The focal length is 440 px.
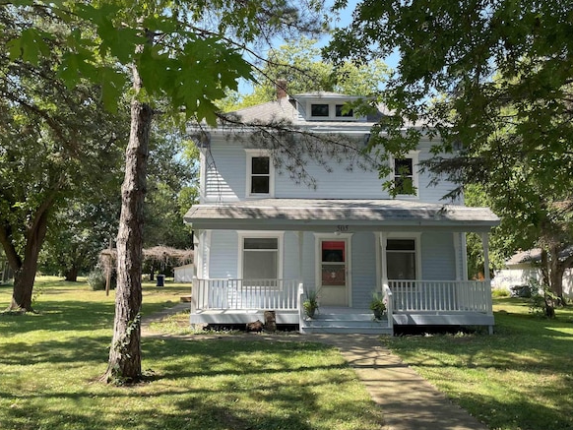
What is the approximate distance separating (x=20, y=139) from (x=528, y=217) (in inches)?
420

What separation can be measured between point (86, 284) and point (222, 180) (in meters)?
29.2

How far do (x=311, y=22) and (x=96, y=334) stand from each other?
938 cm

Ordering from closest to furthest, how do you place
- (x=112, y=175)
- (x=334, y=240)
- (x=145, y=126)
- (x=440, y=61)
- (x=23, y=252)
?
1. (x=440, y=61)
2. (x=145, y=126)
3. (x=112, y=175)
4. (x=334, y=240)
5. (x=23, y=252)

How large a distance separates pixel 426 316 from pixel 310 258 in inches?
161

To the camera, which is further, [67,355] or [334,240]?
[334,240]

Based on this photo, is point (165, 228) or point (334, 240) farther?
point (165, 228)

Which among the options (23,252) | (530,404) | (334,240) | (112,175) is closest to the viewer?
(530,404)

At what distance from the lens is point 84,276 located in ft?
179

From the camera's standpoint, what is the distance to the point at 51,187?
16085 mm

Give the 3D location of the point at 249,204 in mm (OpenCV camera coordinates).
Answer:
(-1153, -338, 13754)

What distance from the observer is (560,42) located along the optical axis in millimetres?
3683

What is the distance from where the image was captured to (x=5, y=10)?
25.7 feet

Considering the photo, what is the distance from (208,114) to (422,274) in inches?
510

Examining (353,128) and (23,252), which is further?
(23,252)

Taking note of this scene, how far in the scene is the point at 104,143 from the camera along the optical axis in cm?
1258

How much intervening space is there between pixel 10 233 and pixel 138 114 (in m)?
13.0

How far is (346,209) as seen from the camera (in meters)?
12.9

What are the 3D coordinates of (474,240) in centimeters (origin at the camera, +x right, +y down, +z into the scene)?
(1208, 165, 2838)

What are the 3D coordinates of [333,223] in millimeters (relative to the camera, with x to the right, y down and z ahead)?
(1313, 249, 12356)

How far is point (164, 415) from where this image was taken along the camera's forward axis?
5292 mm

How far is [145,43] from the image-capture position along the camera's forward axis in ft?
8.13

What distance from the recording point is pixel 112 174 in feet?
40.3
